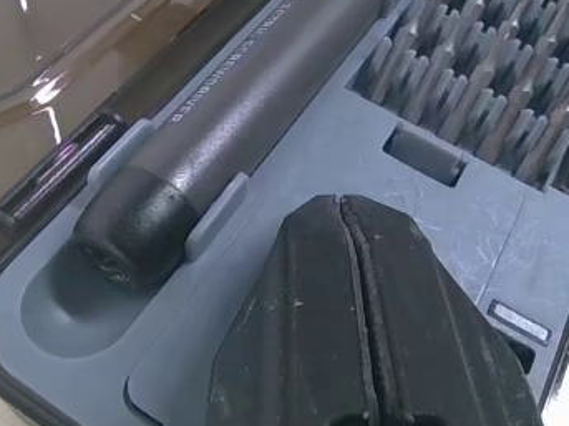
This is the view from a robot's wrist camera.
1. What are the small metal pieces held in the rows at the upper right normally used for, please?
Driving different kinds of screws
2. Please tell me the depth of the spot at pixel (432, 19) as seen from the camera. Roughly is fine.
6 in
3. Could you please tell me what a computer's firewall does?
A firewall monitors network traffic and blocks connections that its rules don't allow.
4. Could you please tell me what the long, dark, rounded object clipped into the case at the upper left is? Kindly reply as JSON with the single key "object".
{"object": "screwdriver"}
5. What's the depth of the grey driver handle at pixel (277, 48) in this frame? Roughly is fine.
5 in
6. is the spot at pixel (267, 10) nearer to camera compared to the spot at pixel (304, 222)
no
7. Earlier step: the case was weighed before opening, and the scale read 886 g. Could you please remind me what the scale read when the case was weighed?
The scale read 886 g.
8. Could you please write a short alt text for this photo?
A dark gripper hovers over an open grey tool case holding a dark handle and a rack of bits.
